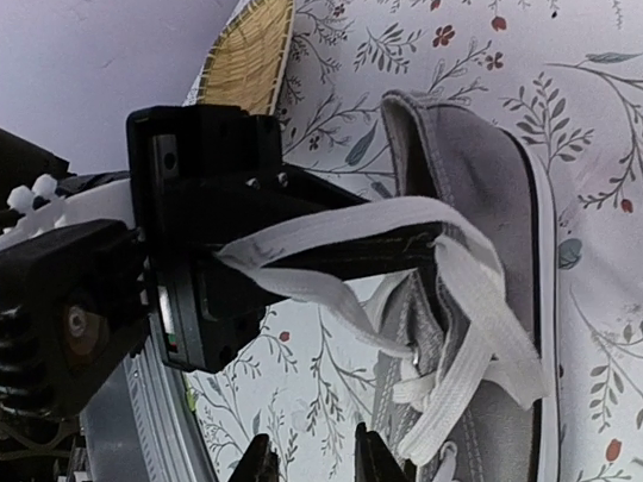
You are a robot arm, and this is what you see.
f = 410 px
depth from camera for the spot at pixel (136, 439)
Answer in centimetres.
Somewhere near 47.1 centimetres.
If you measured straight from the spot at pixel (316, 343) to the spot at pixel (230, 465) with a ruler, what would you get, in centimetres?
That's roughly 15.2 centimetres.
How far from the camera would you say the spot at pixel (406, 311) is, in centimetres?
It's 13.6 centimetres away.
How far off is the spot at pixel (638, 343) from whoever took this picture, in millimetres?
I'd estimate 123 millimetres.
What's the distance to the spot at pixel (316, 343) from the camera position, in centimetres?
The depth is 25.8 centimetres.
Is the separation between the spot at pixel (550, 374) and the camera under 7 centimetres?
No
